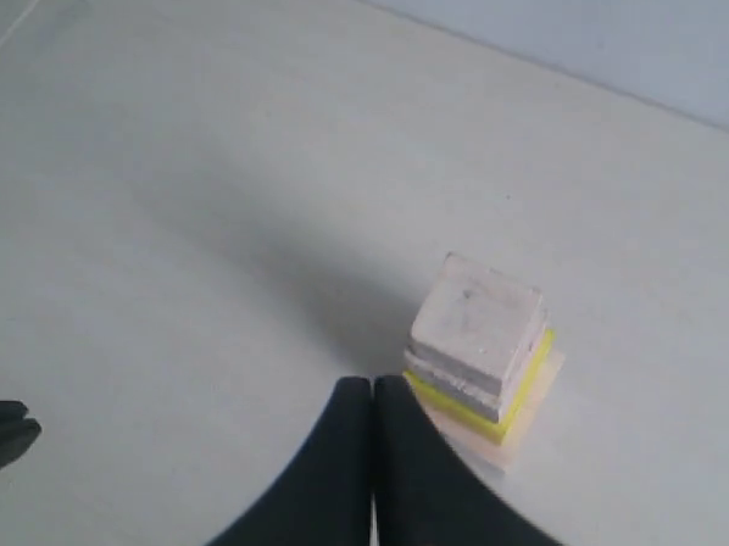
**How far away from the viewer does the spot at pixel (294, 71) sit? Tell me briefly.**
The spot at pixel (294, 71) sits about 58.3 cm away.

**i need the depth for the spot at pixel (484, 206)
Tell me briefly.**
49.4 cm from the camera.

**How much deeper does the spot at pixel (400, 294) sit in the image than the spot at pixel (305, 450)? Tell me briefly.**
Around 39.6 cm deeper.

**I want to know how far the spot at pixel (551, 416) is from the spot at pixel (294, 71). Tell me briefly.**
Approximately 39.0 cm.

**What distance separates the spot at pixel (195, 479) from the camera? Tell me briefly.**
47.0 cm.

